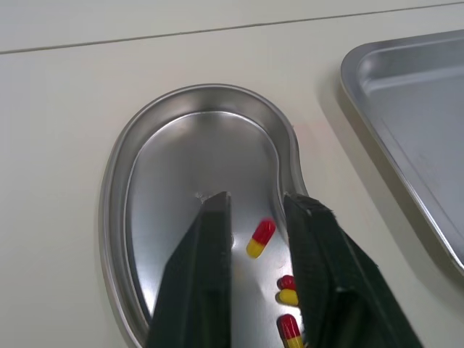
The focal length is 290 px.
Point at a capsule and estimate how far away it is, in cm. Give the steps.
Pixel: (264, 230)
Edges: (250, 255), (271, 220)
Apparent size = √((271 - 250)² + (255 - 220)²) = 41 px
Actual size ≈ 2.4 cm
Distance from the camera = focal length × actual size / apparent size = 290 × 2.4 / 41 = 17.0 cm
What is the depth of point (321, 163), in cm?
19.9
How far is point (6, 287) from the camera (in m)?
0.146
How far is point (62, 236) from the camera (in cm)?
16.0
